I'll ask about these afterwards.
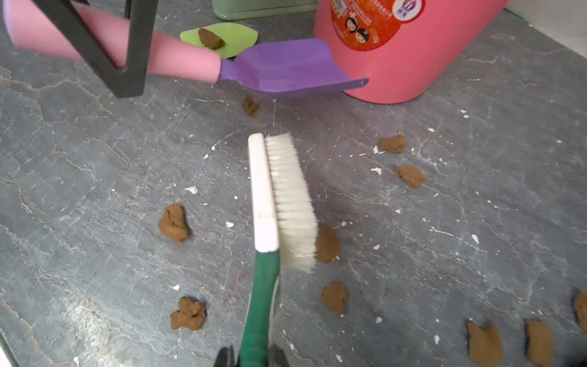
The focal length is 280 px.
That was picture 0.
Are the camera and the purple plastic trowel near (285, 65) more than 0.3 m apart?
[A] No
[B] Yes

[A]

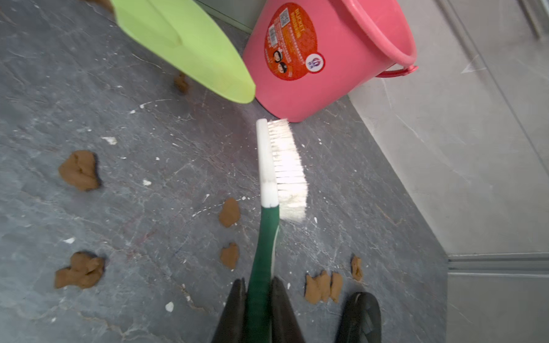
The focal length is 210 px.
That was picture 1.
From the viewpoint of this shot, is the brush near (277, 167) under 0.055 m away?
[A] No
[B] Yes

[A]

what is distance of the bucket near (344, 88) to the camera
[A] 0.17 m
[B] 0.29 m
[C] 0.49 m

[B]

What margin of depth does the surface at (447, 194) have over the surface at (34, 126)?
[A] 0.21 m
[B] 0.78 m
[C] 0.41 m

[C]

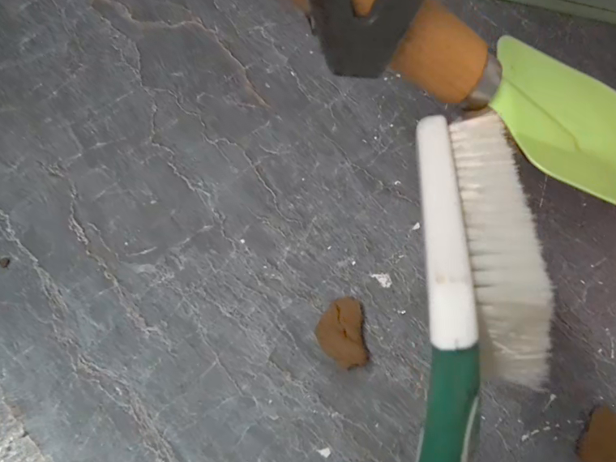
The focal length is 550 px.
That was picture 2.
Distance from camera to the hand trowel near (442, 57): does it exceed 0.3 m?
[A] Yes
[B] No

[B]

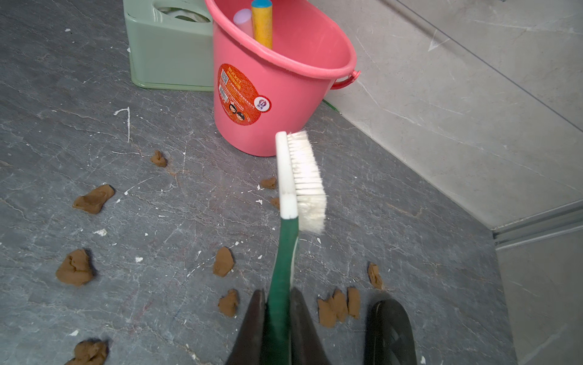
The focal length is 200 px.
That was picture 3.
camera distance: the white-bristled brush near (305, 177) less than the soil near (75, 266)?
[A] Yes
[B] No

[A]

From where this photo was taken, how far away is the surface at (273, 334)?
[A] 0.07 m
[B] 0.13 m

[A]

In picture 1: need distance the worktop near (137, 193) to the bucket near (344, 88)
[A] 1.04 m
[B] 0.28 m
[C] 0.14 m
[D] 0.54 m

[B]

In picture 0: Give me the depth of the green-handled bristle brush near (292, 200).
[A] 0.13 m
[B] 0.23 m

[A]

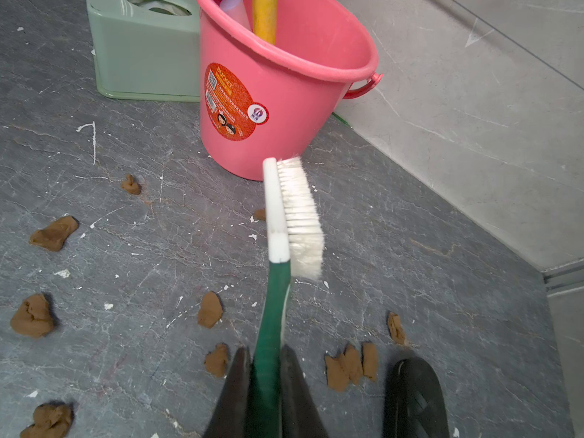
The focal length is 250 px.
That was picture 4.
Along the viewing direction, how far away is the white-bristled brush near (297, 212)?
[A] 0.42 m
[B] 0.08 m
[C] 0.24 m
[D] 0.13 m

[D]

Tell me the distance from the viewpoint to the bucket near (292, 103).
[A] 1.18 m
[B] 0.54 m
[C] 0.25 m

[C]

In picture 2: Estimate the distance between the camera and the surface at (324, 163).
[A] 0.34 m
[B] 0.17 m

[A]

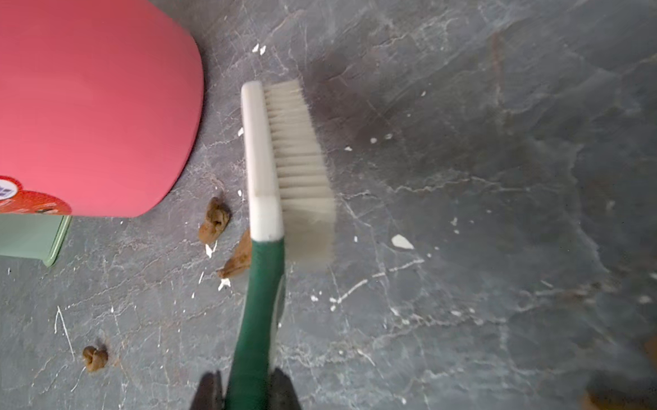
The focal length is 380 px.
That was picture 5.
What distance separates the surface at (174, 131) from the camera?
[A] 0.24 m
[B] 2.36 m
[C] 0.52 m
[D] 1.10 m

[A]

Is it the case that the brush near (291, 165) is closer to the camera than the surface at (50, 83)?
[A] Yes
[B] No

[A]

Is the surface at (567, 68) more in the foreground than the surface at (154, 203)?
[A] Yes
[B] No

[A]

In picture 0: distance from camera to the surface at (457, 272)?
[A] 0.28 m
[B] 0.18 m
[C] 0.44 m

[A]

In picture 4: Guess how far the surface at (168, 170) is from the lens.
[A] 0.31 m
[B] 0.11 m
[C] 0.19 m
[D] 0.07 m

[A]

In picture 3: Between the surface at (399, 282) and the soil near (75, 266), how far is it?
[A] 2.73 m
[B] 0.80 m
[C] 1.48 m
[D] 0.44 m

[D]

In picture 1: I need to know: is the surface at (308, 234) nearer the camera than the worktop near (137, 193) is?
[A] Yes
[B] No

[B]

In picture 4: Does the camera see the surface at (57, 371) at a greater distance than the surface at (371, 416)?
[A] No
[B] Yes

[A]

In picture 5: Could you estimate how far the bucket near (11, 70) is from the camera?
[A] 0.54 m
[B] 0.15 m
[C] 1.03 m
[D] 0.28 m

[B]

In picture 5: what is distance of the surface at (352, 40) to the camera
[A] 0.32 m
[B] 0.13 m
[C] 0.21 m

[C]

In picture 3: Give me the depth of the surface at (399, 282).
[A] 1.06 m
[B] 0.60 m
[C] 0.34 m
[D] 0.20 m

[C]

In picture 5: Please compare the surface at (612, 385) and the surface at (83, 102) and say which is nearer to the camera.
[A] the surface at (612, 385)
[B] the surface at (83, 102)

[A]

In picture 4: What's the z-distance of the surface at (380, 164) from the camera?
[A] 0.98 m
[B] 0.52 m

[B]

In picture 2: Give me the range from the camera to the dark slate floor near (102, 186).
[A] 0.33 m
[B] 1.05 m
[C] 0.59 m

[A]

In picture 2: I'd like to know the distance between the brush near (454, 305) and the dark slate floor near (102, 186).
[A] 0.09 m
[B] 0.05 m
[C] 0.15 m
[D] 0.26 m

[D]

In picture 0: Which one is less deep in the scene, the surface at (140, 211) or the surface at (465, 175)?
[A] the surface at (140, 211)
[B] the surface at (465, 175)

[A]

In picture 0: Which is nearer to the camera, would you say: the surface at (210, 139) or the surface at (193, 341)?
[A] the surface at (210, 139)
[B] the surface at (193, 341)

[B]

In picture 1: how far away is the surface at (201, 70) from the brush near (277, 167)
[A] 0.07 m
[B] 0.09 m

[A]

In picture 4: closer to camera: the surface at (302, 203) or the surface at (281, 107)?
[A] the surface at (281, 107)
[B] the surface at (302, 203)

[B]

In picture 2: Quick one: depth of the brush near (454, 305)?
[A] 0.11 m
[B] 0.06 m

[A]

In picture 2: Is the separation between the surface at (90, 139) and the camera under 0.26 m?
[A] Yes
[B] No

[B]

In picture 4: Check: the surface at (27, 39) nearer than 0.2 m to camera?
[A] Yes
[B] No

[B]

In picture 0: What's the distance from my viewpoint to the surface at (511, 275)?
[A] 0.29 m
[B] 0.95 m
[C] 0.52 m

[A]

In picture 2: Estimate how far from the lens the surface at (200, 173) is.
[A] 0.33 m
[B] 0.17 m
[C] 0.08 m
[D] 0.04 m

[A]

